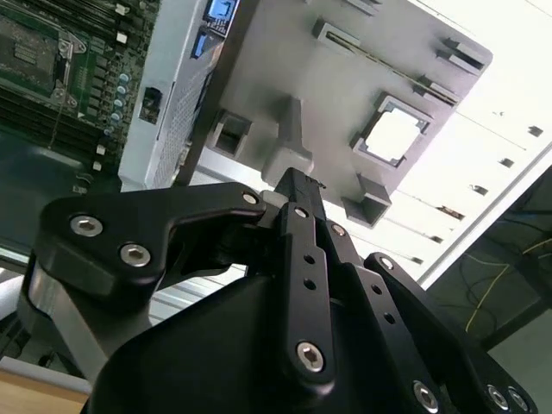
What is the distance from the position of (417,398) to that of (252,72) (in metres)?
0.32

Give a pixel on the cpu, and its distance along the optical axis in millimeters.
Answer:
(397, 136), 341 millimeters

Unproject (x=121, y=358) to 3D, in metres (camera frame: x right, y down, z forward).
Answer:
(-0.025, 0.025, 0.055)

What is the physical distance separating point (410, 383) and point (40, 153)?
411 mm

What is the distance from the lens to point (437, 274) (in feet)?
1.51

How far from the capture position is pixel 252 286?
0.276 ft

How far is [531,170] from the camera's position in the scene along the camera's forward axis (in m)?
0.37

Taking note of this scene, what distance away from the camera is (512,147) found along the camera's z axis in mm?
365

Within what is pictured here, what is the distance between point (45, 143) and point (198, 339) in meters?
0.39

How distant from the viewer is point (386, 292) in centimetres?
9.5

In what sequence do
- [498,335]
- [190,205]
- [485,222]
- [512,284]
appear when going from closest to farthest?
1. [190,205]
2. [485,222]
3. [512,284]
4. [498,335]

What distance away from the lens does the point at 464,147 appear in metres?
0.37

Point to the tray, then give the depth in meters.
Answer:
(285, 69), 0.325 meters

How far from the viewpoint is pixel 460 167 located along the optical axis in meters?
0.38

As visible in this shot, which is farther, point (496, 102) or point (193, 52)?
point (496, 102)

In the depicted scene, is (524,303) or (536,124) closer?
(536,124)

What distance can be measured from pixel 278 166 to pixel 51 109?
264 mm

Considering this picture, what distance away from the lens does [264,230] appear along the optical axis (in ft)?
0.36

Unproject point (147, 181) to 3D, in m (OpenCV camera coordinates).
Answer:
(-0.081, -0.015, 0.217)
